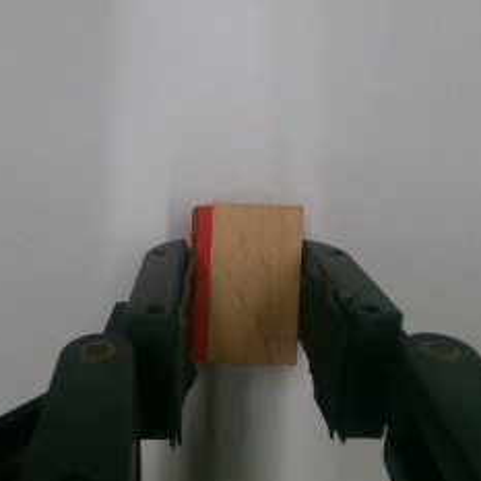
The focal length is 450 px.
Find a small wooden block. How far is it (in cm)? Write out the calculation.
Location: (246, 242)
Endpoints: (247, 205), (247, 362)
Span in the image = 362 - 205 = 157 px
Real span ≈ 3.1 cm
Depth = focal length * real span / span in the image = 450 * 3.1 / 157 = 8.9 cm
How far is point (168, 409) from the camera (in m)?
0.07
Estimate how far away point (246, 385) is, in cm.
11.4
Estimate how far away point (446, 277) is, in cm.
11.2
